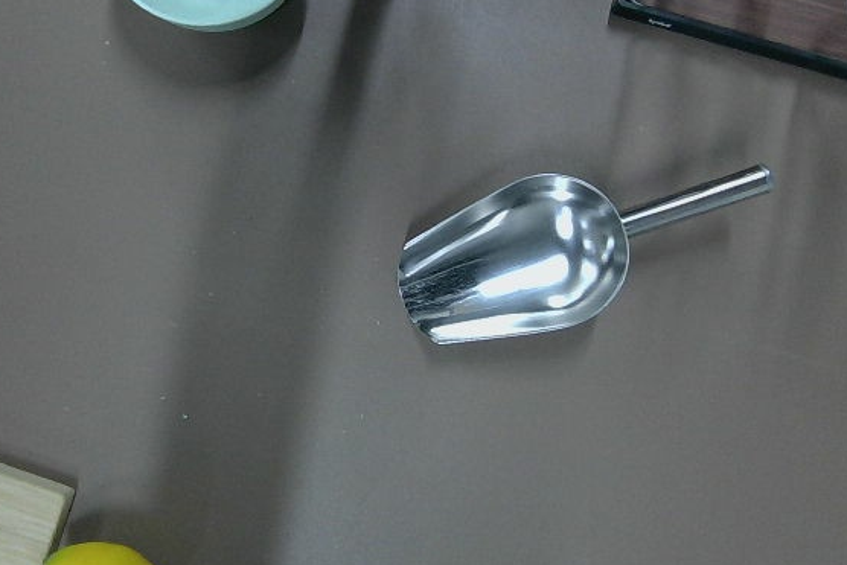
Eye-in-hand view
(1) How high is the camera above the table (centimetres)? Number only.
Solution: 47.8
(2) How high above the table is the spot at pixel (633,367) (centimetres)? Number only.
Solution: 0.0
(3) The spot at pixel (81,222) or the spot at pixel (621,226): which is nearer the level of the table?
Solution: spot at pixel (81,222)
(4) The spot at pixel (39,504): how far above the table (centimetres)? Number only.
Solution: 1.5
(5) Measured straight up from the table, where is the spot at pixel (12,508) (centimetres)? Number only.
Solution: 1.5
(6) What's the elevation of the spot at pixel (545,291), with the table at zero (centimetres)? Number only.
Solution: 2.2
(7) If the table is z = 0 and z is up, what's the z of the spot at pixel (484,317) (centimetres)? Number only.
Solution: 1.6
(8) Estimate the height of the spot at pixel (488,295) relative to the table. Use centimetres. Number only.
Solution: 1.7
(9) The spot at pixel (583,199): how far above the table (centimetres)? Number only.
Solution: 3.8
